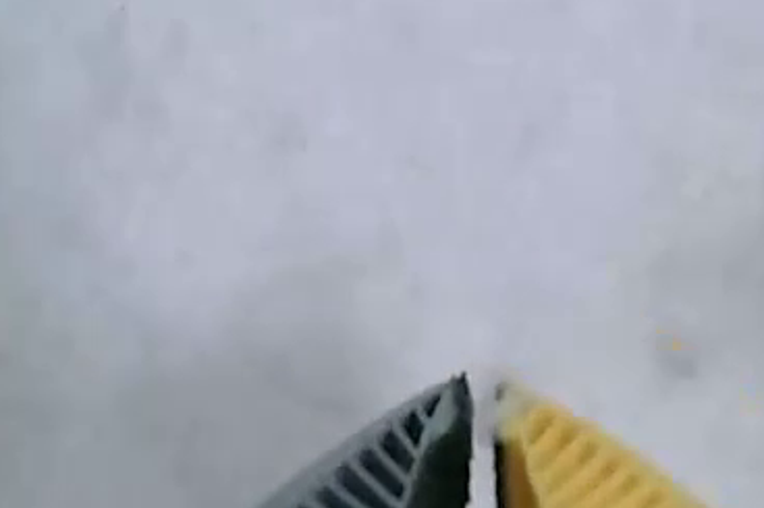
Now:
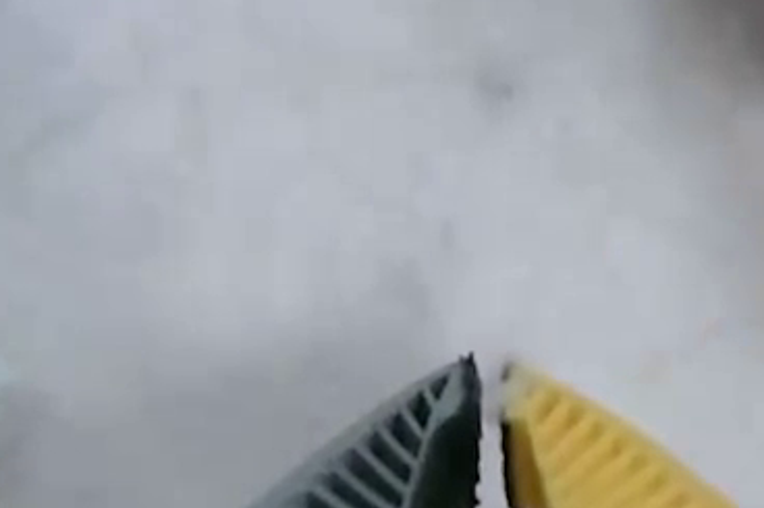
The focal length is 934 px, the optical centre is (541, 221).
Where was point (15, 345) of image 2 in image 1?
[195, 457]
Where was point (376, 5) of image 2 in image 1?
[592, 261]
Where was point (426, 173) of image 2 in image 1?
[597, 417]
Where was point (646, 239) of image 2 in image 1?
out of view
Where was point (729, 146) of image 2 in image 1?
out of view
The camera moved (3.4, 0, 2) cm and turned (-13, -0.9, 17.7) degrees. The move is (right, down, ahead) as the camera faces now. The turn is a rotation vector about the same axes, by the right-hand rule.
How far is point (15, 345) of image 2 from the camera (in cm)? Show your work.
Same point in image 1: (195, 457)
Lens distortion: small
With the camera's turn undone = (195, 457) rotated by (13, 0.9, -17.7) degrees = (278, 329)
Parallax in x = 278 - 15 = 263 px
Pixels from centre = 278 - 541 = -263 px
Depth = (focal length * move right - pixels from centre * move ahead) / parallax = (934 * 3.4 - (-263) * 2) / 263 = (3175.6 - (-526)) / 263 = 3701.6 / 263 = 14.1 cm
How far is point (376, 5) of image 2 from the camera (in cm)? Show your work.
Same point in image 1: (592, 261)
Lens distortion: small
With the camera's turn undone = (592, 261) rotated by (13, 0.9, -17.7) degrees = (585, 30)
Parallax in x = 585 - 376 = 209 px
Pixels from centre = 585 - 541 = 44 px
Depth = (focal length * move right - pixels from centre * move ahead) / parallax = (934 * 3.4 - 44 * 2) / 209 = (3175.6 - 88) / 209 = 3087.6 / 209 = 14.8 cm
